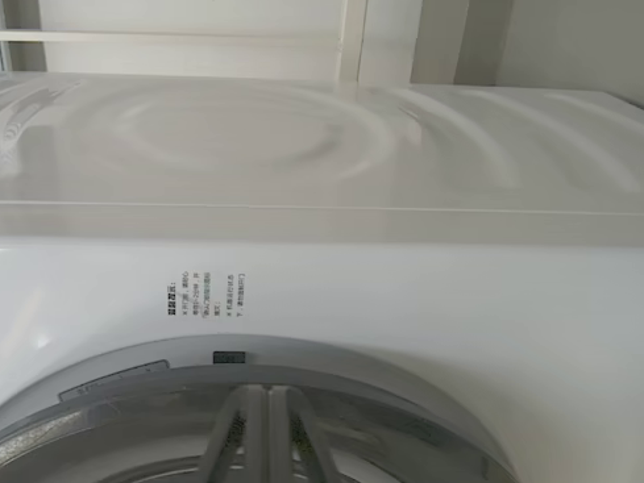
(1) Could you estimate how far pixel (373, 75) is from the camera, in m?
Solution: 1.11 m.
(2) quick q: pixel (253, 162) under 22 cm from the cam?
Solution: No.
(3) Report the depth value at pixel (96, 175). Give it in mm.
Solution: 405 mm.
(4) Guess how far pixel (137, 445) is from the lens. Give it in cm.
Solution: 36 cm.
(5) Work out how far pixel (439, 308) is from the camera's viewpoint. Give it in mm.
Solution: 380 mm.
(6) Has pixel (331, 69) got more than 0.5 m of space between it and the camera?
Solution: Yes.
